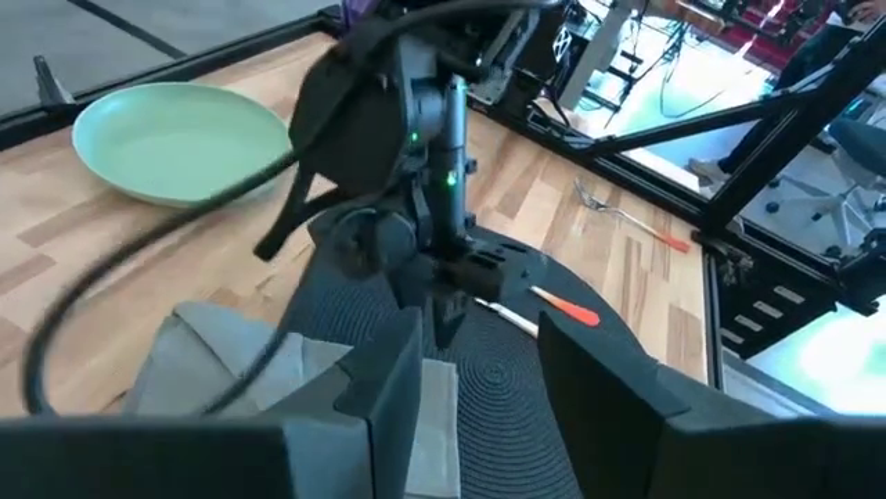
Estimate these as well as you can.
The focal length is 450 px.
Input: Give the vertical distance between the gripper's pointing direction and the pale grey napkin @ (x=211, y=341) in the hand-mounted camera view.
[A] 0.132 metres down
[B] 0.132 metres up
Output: [A]
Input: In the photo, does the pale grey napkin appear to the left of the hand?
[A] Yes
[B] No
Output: [A]
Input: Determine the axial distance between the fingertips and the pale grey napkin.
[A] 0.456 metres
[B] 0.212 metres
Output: [B]
